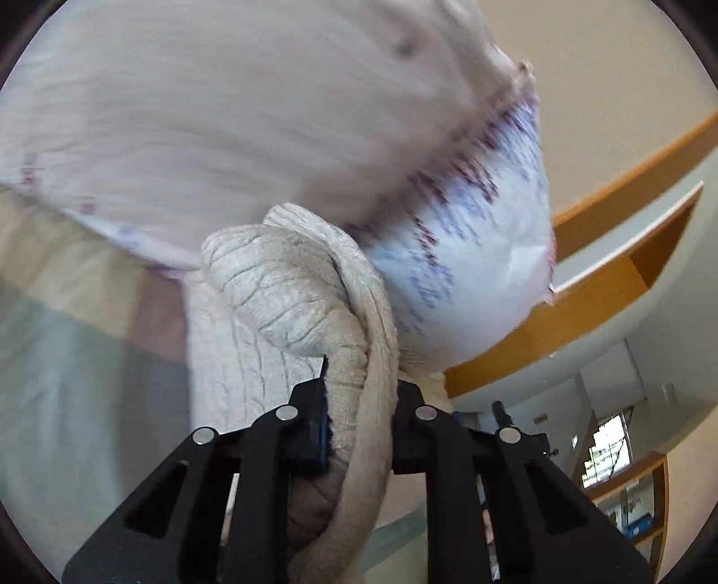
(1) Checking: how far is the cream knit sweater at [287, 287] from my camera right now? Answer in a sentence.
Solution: It's 12.0 centimetres away.
